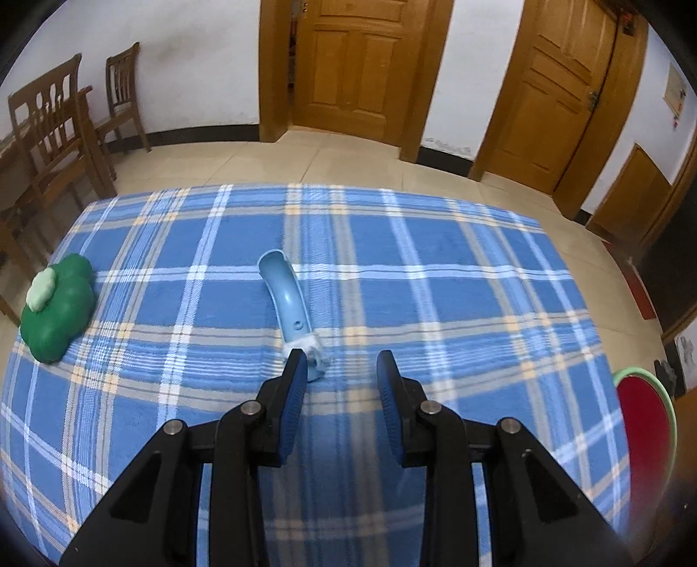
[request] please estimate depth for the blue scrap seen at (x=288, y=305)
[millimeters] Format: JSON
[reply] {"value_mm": 148}
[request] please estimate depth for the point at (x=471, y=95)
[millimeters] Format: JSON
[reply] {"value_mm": 1040}
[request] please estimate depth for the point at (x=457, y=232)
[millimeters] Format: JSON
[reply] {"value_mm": 216}
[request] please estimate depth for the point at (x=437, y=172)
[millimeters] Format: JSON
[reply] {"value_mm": 1426}
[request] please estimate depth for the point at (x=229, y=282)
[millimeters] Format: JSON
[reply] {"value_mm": 162}
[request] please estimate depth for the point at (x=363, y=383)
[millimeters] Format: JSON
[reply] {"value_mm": 133}
